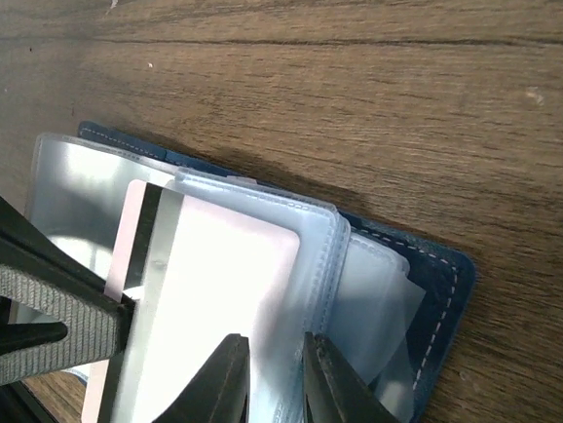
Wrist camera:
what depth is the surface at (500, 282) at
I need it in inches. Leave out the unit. 3.2
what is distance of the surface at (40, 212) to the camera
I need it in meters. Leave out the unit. 0.146
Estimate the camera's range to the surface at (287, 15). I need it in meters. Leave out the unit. 0.114
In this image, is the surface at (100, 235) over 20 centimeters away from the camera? No
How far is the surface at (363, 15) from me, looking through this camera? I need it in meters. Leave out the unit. 0.101
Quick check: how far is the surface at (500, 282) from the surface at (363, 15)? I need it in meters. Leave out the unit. 0.074
